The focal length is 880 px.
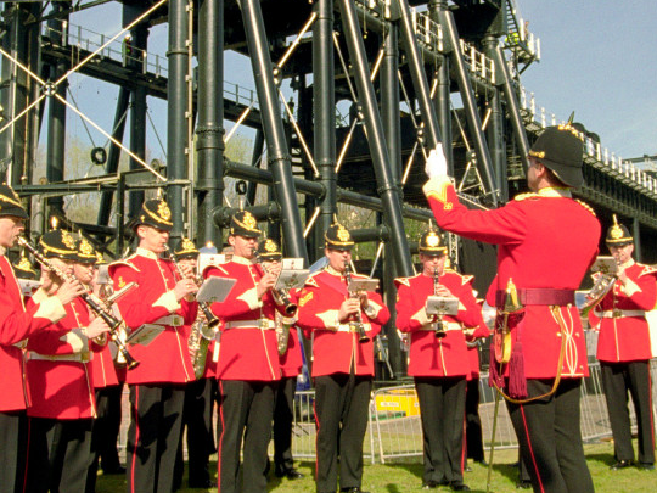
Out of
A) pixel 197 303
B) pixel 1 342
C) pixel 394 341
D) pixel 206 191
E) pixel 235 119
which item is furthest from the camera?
pixel 235 119

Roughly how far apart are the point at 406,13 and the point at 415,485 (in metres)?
19.6

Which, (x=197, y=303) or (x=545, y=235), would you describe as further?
(x=197, y=303)

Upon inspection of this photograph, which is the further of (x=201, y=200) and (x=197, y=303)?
(x=201, y=200)

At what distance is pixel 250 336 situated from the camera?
300 inches

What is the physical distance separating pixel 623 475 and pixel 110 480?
538 cm

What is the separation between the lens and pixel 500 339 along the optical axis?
5.64m

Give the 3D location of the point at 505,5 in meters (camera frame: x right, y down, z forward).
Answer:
(7.26, -10.00, 36.57)

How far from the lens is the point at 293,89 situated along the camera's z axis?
102ft

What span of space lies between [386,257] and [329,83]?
6.61m

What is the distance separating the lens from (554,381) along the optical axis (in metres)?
5.33

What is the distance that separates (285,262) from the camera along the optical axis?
787cm

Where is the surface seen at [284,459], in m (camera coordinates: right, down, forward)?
(-0.51, 2.33, 9.92)

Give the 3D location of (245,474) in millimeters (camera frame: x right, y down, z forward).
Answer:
(-747, 1978, 7844)

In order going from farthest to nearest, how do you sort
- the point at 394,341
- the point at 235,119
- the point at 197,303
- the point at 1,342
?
the point at 235,119
the point at 394,341
the point at 197,303
the point at 1,342

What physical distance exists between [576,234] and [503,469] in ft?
16.3

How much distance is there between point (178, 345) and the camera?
278 inches

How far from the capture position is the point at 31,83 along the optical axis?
22085mm

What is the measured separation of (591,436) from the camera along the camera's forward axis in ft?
39.4

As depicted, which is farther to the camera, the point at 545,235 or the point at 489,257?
the point at 489,257

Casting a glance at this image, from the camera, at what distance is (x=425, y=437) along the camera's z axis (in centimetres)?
905

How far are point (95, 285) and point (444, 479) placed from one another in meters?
4.05

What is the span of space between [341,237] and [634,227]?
43922 mm
